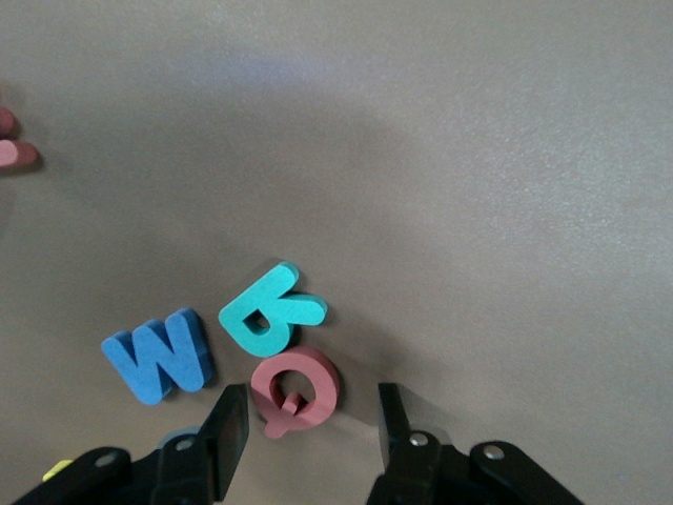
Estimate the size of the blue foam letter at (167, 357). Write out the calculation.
Physical size ≈ 3.5 cm
Opposite edges: (120, 375), (204, 344)
Size in pixels = √((204 − 120)² + (375 − 344)²) = 90 px
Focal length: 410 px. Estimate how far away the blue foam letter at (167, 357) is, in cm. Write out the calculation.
Depth = focal length × physical size / size in pixels = 410 × 3.5 / 90 = 15.9 cm
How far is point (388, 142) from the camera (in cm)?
13.5
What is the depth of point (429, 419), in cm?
15.5
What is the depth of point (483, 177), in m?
0.134
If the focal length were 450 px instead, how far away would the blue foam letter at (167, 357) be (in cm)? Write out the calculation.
Depth = focal length × physical size / size in pixels = 450 × 3.5 / 90 = 17.5 cm
